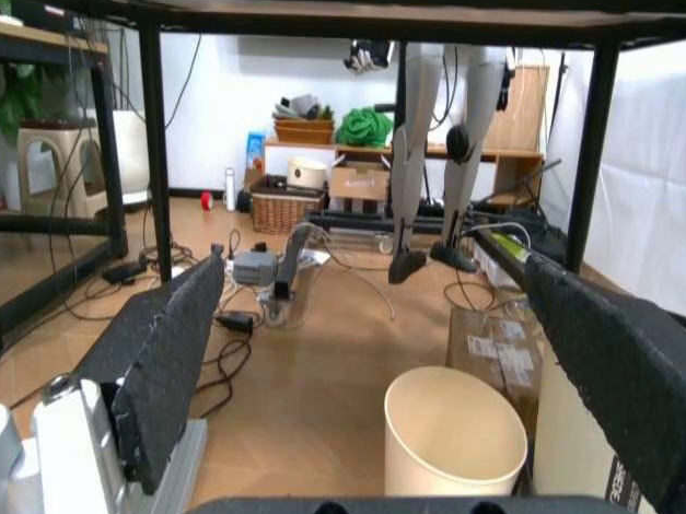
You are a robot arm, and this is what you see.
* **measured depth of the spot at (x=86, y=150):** 79.2 inches
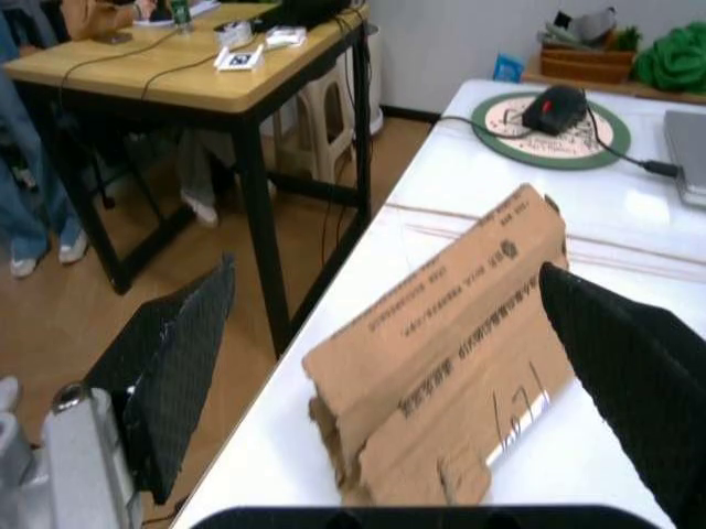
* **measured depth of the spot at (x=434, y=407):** 8.5 inches
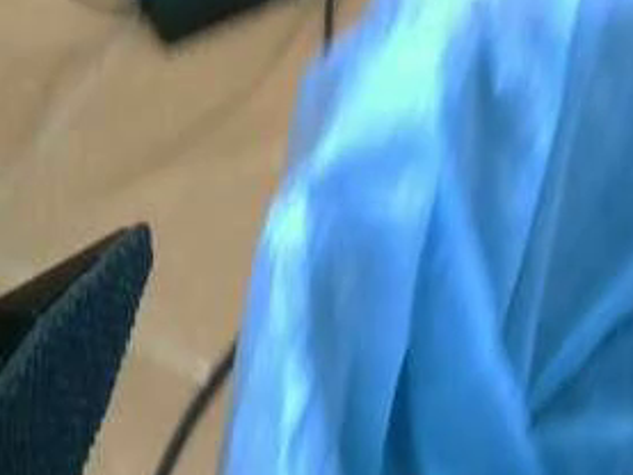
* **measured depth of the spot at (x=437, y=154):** 7.0 inches
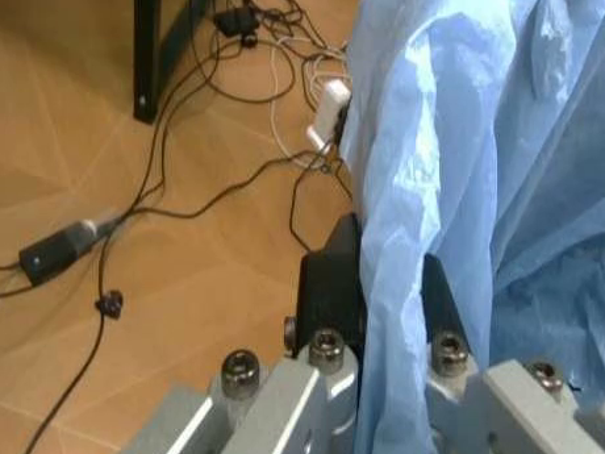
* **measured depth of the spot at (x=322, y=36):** 69.9 inches
